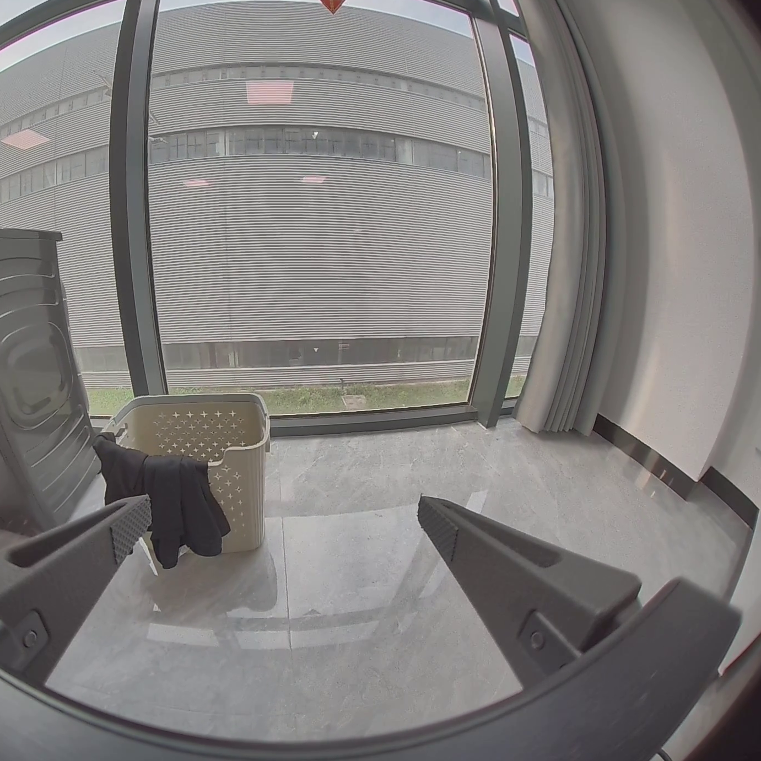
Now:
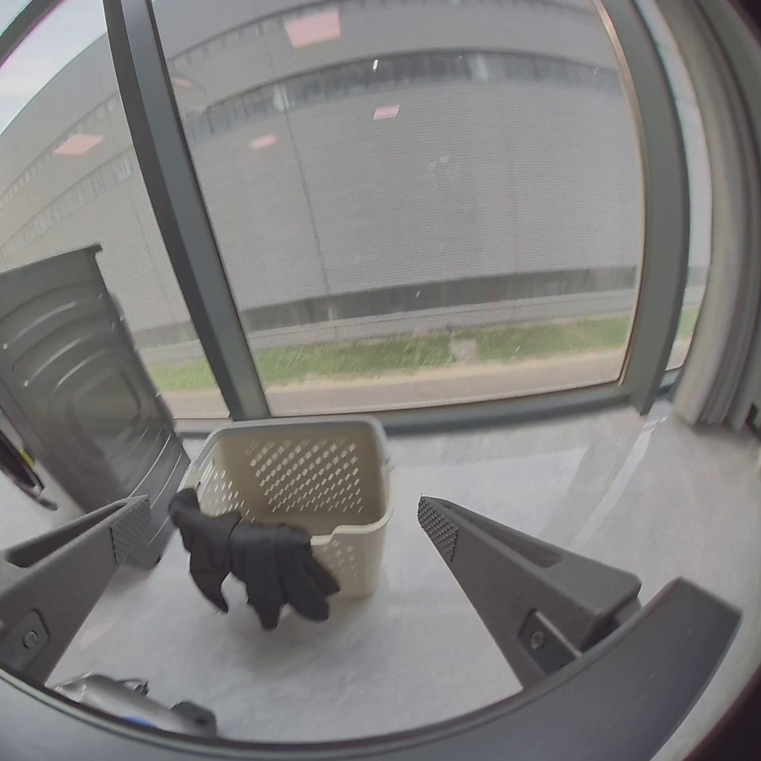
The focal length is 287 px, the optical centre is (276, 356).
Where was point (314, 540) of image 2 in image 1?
[210, 463]
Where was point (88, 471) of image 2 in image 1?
[14, 424]
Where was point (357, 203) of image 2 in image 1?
[263, 248]
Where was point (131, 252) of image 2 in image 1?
[74, 253]
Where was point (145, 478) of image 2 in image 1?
[58, 448]
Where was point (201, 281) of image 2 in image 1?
[134, 286]
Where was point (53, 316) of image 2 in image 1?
[15, 281]
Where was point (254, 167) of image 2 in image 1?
[192, 207]
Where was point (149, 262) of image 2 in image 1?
[87, 264]
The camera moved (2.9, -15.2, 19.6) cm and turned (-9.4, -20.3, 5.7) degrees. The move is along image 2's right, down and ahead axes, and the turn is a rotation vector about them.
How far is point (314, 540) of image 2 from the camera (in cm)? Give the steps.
Match in image 1: (210, 463)
Lens distortion: too large to triangulate
Estimated depth ≈ 38.4 cm
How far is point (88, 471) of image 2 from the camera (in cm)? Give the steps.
Match in image 1: (14, 424)
Lens distortion: too large to triangulate
Estimated depth ≈ 55.3 cm
